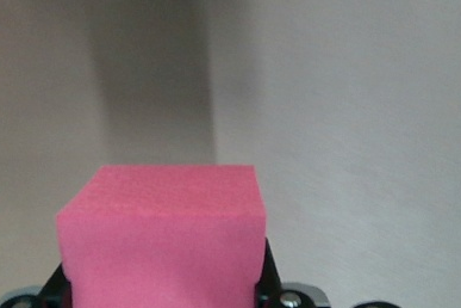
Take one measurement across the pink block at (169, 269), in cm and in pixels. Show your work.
True size ~ 5.3 cm
Edges: (64, 269), (260, 269)
Size in the image = 260 - 64 = 196 px
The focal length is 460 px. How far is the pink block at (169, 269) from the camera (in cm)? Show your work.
Depth = focal length * true size / size in the image = 460 * 5.3 / 196 = 12.4 cm
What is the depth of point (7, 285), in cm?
30.2
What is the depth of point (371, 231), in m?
0.272
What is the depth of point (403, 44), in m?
0.264
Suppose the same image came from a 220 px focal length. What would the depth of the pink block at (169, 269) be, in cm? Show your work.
Depth = focal length * true size / size in the image = 220 * 5.3 / 196 = 5.9 cm
